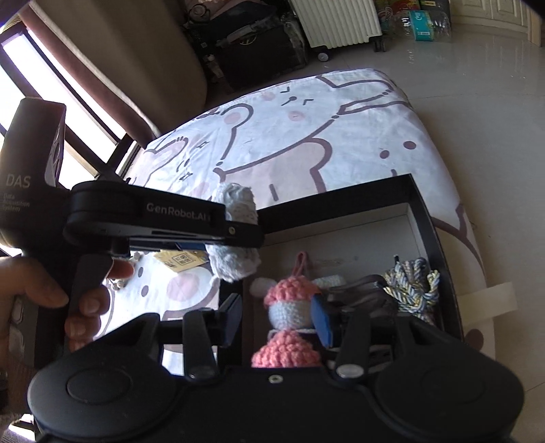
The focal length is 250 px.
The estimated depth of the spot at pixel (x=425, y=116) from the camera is 56.5 centimeters.
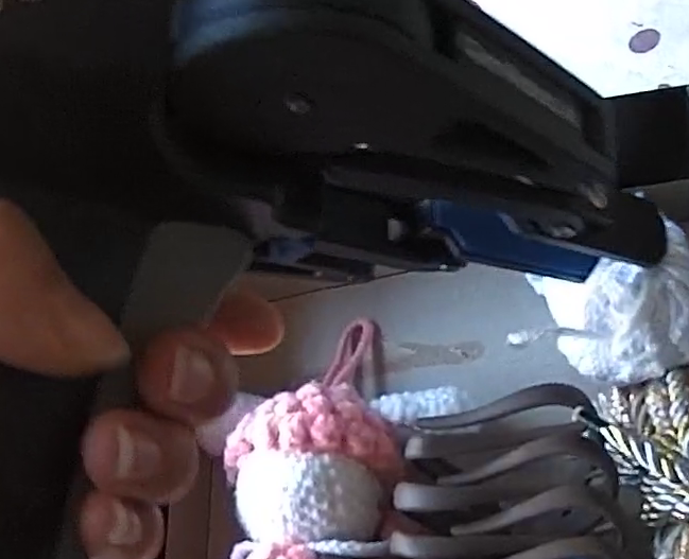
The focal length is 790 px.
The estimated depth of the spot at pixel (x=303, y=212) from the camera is 14.6 centimeters.
